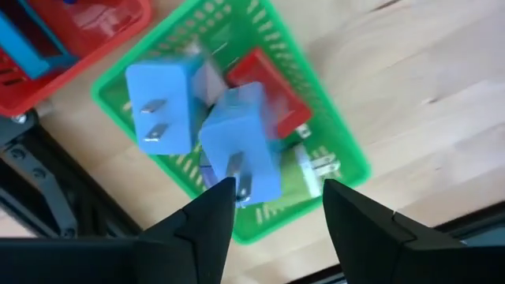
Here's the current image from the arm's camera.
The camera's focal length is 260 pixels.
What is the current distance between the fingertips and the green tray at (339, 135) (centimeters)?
7.8 cm away.

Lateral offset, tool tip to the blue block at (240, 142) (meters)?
Maybe 0.017 m to the left.

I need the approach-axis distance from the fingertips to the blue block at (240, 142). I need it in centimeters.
Roughly 2.2 cm.

